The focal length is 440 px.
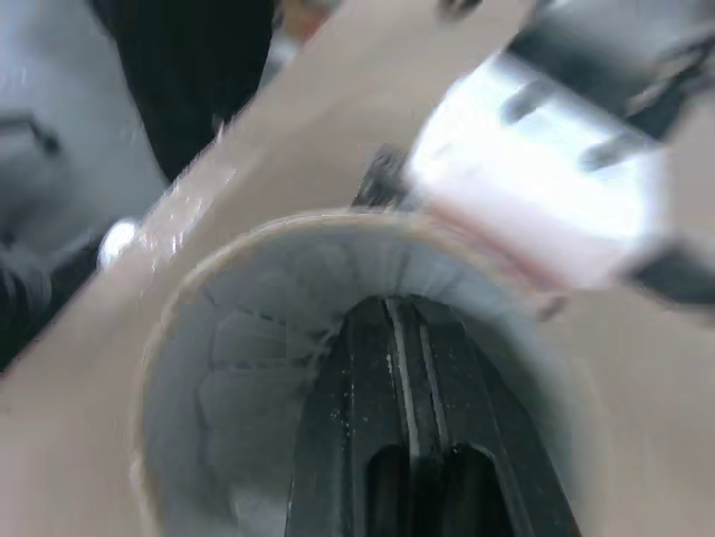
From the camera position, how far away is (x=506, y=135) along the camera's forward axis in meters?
0.083

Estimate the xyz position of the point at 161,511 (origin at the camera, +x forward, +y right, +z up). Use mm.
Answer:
(64, -29, -36)

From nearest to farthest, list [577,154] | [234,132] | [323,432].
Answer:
1. [323,432]
2. [577,154]
3. [234,132]

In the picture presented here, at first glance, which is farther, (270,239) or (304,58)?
(304,58)

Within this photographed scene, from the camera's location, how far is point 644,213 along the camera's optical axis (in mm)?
79

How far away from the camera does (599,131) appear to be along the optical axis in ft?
0.306

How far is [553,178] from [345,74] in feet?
0.883

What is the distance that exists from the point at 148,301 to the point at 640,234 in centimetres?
21.9

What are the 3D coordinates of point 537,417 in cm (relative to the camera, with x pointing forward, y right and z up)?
(7.0, 2.9, -2.4)

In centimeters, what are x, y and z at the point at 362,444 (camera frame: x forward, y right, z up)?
(5.8, 0.0, -2.3)

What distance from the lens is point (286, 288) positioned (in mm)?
81

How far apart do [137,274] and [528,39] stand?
21.1 cm

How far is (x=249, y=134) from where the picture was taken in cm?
28.4

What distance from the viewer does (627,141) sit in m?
0.093

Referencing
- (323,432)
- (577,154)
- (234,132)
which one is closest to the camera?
(323,432)

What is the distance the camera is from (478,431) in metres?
0.059

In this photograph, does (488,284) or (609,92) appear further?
(609,92)

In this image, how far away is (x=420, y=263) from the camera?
80 millimetres

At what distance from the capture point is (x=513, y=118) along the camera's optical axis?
0.289 ft

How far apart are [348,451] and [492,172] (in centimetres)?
5.3

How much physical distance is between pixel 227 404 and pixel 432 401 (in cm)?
4.1

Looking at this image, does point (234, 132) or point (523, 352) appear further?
point (234, 132)

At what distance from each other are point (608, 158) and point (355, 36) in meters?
0.297
